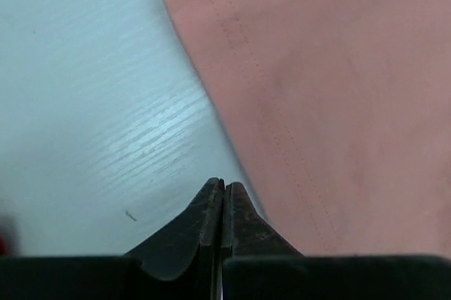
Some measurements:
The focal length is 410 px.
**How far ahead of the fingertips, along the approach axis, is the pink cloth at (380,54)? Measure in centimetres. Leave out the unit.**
5.9

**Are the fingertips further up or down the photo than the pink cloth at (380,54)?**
Down.

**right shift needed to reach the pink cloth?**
Yes.

